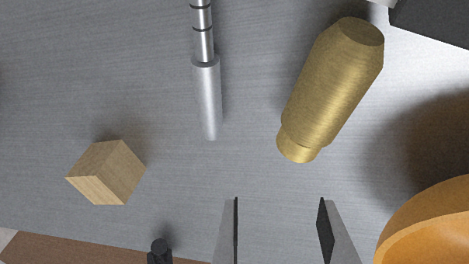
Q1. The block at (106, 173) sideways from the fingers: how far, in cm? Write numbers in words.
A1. Left by eight centimetres.

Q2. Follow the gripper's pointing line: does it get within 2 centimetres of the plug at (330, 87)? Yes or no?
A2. No.

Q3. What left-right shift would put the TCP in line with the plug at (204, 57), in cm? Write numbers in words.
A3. Left by two centimetres.

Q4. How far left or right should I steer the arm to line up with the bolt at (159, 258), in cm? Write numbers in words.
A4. Left by seven centimetres.

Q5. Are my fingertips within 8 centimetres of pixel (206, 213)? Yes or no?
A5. No.

